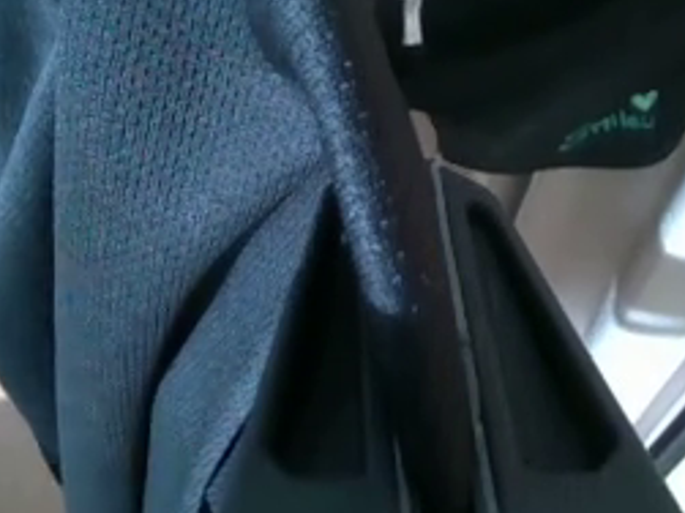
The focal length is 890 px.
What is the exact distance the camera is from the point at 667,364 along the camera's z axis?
1030 millimetres

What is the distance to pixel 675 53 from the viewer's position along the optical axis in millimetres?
648

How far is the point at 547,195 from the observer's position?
97.6 cm

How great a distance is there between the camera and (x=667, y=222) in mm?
842

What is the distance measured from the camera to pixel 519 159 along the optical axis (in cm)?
74.5

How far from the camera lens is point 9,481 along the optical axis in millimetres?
1190

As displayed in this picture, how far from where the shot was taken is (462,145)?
0.722m

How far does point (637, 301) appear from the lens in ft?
3.047

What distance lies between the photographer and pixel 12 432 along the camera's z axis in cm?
122.5
